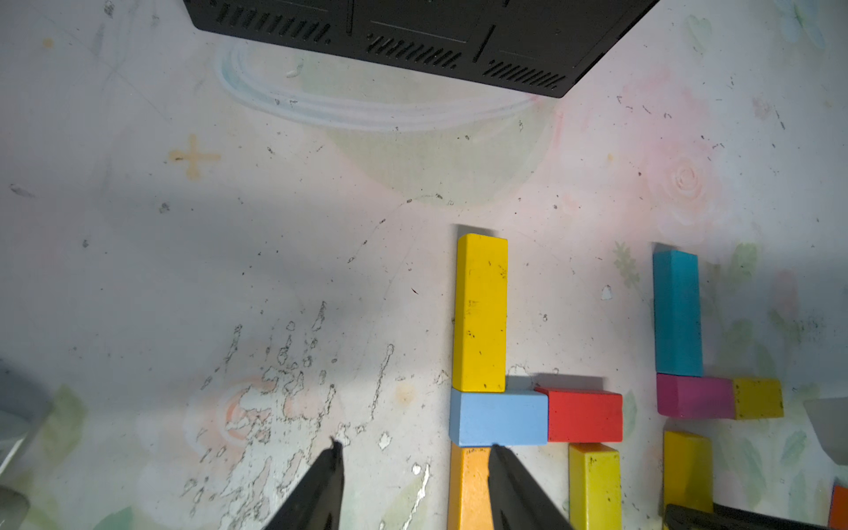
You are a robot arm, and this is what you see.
1. Find: distance between gripper tips and the light blue block at column 498, row 417.
9.9 cm
2. Required end-effector translation to the lone yellow block at column 687, row 468?
right by 19.3 cm, down by 12.0 cm, forward by 6.8 cm
3. Would a 8 cm advance of the TCP along its approach vector fall short of the orange block at column 465, row 490? True or false?
false
4. Camera frame question: should the TCP go up or down to point at the black rack at column 414, row 41?
up
5. Under 10 cm from my fingertips to the lime block at column 595, row 486? True or false?
false
6. How far ahead of the fingertips, along the approach axis, is the teal block at column 678, row 312?
12.8 cm
